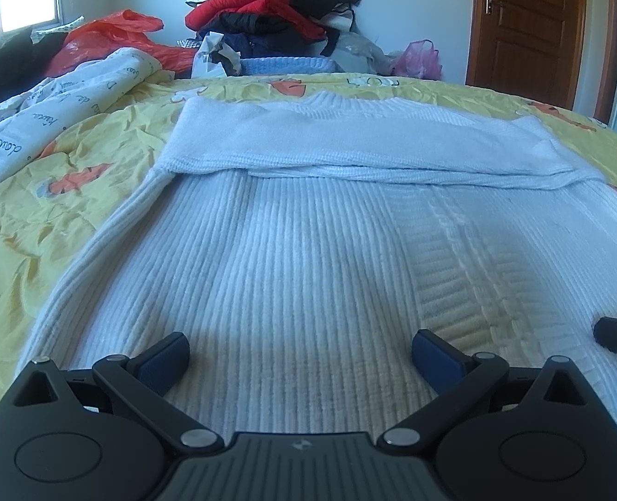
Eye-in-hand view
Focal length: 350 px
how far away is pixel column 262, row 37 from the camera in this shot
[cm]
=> The distance from the camera to pixel column 262, row 37 is 138.0 centimeters.
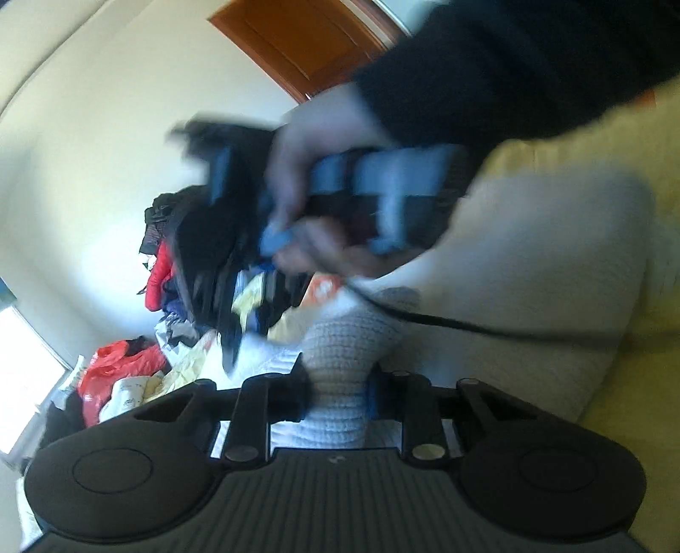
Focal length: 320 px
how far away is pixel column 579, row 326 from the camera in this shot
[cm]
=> The distance from the camera to pixel column 579, row 326 is 11.0 centimeters.
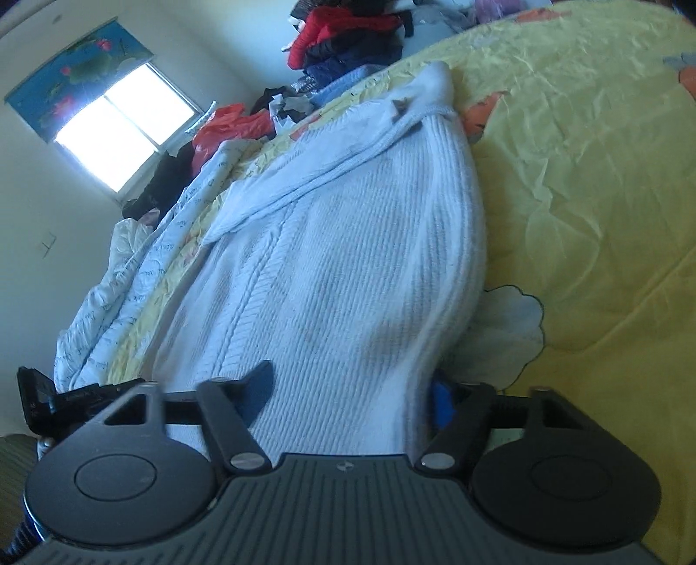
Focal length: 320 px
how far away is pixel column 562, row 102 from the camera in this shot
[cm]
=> The distance from the camera to pixel column 562, row 102 is 18.8 centimeters.
